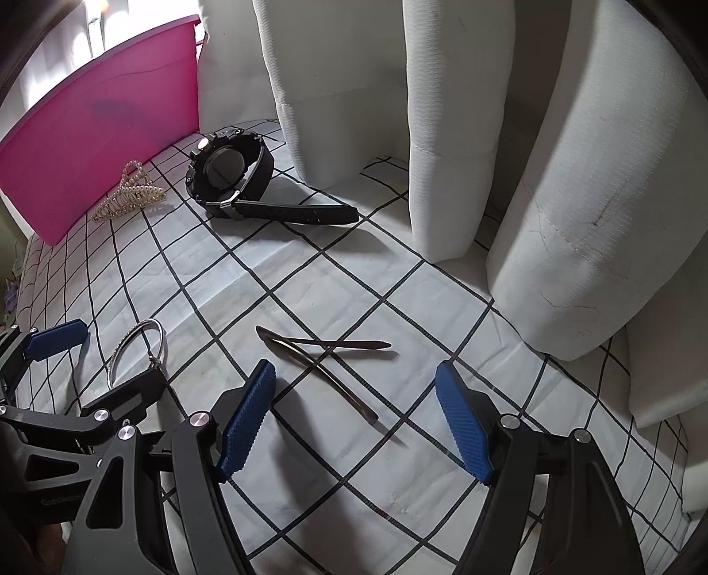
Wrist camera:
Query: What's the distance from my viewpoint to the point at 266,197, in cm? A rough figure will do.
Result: Estimated at 19 centimeters.
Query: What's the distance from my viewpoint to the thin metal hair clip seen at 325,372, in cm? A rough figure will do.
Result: Estimated at 12 centimeters.
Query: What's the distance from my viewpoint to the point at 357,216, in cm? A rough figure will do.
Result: Estimated at 15 centimeters.
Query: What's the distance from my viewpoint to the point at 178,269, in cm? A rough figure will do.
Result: Estimated at 15 centimeters.
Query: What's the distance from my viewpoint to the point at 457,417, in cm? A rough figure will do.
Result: Estimated at 8 centimeters.
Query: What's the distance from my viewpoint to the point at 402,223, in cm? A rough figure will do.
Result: Estimated at 17 centimeters.
